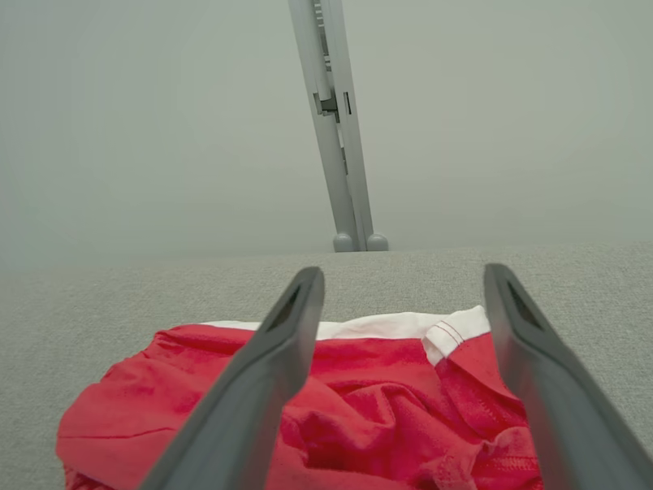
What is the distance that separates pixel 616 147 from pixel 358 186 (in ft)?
1.41

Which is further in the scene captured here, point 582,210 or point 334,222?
point 334,222

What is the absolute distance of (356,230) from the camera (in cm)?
78.6

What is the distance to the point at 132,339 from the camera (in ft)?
1.25

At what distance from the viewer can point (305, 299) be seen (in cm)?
9.8

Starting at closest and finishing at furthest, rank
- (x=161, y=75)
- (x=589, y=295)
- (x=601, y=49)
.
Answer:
(x=589, y=295) → (x=601, y=49) → (x=161, y=75)

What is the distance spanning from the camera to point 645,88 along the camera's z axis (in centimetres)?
52.1

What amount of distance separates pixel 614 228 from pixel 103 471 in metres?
0.75

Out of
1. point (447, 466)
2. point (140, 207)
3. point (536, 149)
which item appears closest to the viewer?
point (447, 466)

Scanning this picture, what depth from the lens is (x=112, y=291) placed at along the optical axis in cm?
48.0

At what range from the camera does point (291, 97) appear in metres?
0.69

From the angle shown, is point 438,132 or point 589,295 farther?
point 438,132

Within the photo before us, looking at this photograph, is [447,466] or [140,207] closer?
[447,466]

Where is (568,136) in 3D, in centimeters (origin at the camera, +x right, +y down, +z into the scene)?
(38.0, -17.2, 58.2)

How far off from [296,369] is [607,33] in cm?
66.4

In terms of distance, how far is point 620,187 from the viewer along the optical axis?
594 millimetres

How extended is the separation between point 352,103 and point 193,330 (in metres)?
0.48

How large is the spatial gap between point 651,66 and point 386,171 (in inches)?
16.84

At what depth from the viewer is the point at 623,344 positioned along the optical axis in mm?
257

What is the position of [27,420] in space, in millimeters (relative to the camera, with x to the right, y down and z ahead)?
(-216, 128, 320)

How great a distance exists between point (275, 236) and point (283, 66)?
0.32 m

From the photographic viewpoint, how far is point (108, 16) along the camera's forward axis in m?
0.71

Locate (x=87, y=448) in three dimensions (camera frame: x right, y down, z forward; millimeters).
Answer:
(-113, 97, 206)
